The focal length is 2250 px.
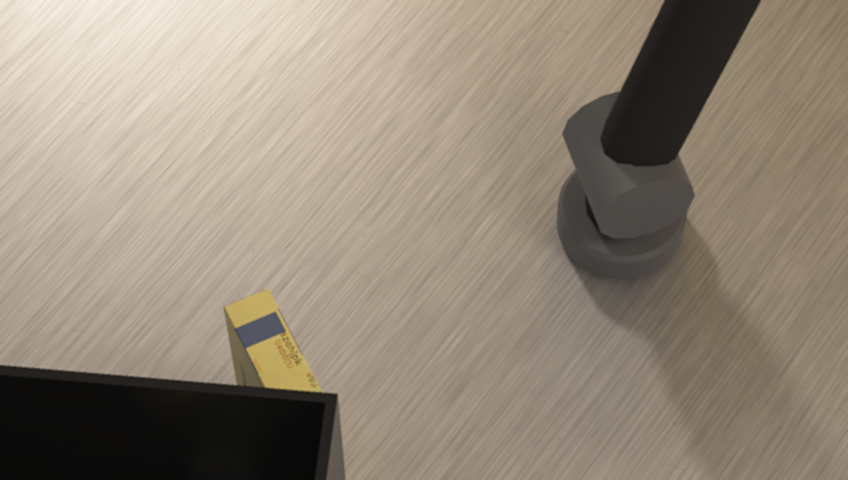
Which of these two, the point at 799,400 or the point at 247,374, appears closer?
the point at 247,374

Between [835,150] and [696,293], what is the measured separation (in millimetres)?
196

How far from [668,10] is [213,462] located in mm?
488

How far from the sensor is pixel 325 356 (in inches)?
74.30

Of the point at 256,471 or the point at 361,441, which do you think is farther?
the point at 361,441

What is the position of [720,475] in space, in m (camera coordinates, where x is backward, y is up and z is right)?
(-1.827, -0.191, 0.240)

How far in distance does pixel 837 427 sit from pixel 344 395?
406 mm

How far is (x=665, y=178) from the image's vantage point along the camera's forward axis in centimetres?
181.4

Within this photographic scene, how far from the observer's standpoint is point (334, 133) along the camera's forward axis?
2004 millimetres

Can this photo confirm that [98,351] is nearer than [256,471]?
No

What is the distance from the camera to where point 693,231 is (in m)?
1.95

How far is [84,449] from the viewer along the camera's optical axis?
5.667 ft

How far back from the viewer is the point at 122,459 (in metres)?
1.74

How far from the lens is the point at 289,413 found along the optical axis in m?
1.64

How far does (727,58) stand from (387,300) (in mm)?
376

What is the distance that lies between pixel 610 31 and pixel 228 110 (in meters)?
0.36

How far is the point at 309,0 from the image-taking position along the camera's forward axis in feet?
6.83

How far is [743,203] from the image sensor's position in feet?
6.44

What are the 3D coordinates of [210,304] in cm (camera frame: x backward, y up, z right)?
(-191.4, -5.5, -18.1)

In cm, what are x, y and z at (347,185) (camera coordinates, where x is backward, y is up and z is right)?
(-197.5, 4.8, -6.7)

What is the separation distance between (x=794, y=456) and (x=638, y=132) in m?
0.30
